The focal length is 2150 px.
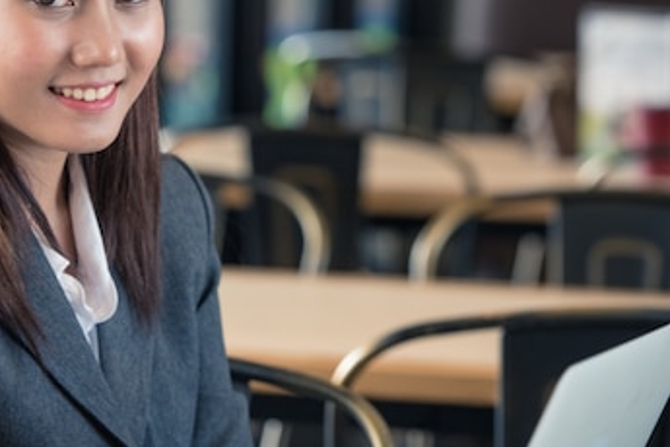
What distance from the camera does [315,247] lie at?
10.7 feet

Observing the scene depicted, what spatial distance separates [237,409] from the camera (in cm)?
174

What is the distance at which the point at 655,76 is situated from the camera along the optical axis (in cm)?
467

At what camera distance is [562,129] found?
480cm

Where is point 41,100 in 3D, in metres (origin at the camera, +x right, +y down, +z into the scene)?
(-0.21, -0.09, 1.50)

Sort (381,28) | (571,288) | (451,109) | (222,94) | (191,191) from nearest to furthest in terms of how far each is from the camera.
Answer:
(191,191)
(571,288)
(451,109)
(222,94)
(381,28)

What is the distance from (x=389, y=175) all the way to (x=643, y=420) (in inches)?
117

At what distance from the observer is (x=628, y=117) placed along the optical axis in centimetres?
445

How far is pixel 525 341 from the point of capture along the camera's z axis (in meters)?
2.02

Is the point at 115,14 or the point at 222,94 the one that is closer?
the point at 115,14

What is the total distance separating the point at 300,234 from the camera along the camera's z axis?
3696 millimetres

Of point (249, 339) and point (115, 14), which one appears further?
point (249, 339)

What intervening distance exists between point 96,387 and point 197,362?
0.64 ft

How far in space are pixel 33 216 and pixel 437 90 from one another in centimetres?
481

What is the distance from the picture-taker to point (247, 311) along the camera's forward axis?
2708 mm

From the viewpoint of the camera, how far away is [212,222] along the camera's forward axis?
181cm

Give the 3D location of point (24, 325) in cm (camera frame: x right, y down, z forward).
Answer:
(-22, 7, 149)

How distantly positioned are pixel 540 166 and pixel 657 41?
0.37 metres

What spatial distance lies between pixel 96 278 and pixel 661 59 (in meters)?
3.22

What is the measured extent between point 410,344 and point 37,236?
967 millimetres

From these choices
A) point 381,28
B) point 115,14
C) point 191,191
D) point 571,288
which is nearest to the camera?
point 115,14

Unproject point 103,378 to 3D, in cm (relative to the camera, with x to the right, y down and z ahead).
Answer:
(-17, 11, 155)

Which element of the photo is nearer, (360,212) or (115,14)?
(115,14)
